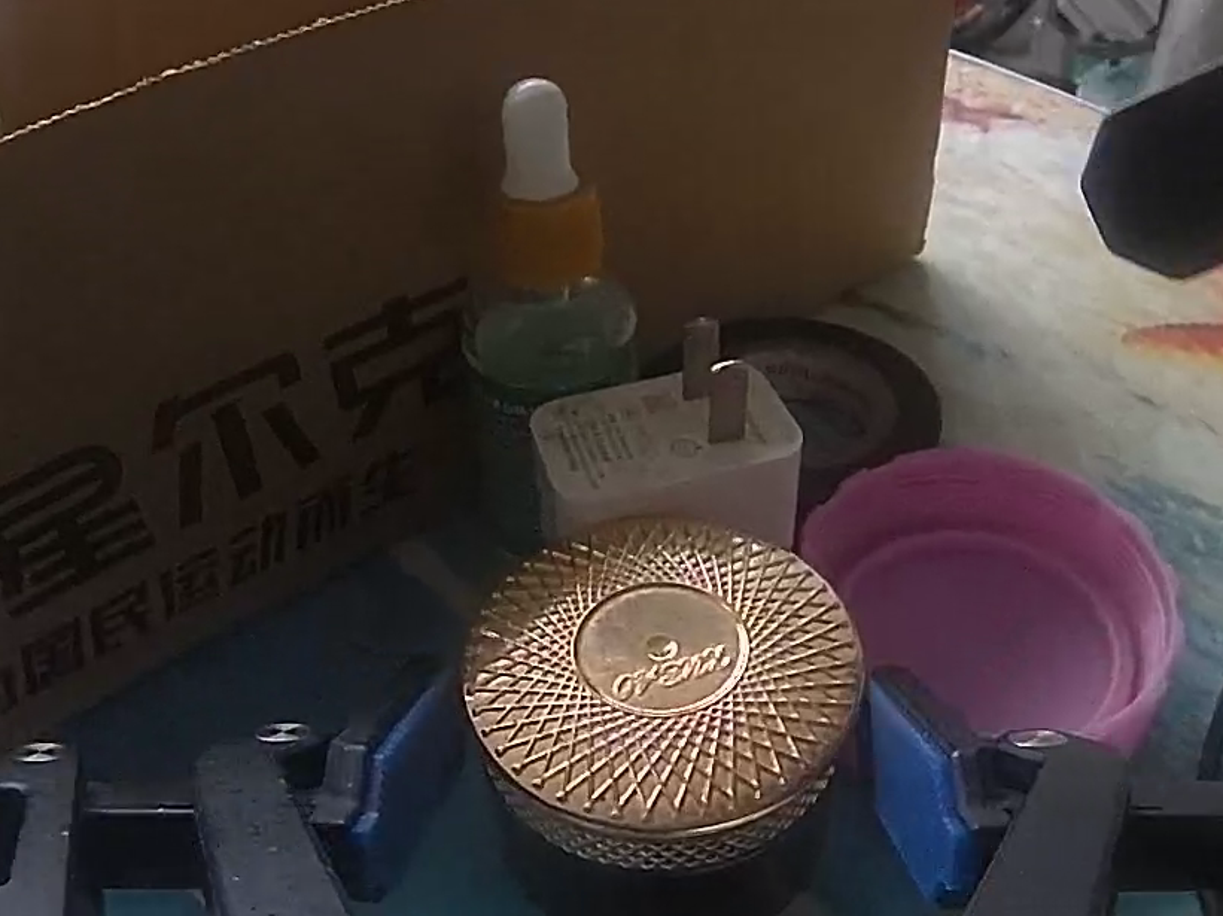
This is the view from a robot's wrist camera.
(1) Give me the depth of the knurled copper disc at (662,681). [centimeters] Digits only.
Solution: 12.9
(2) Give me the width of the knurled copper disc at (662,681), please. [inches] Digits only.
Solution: 1.8
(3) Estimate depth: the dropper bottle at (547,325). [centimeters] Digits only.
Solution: 18.4
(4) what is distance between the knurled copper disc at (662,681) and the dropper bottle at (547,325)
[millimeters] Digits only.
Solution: 75
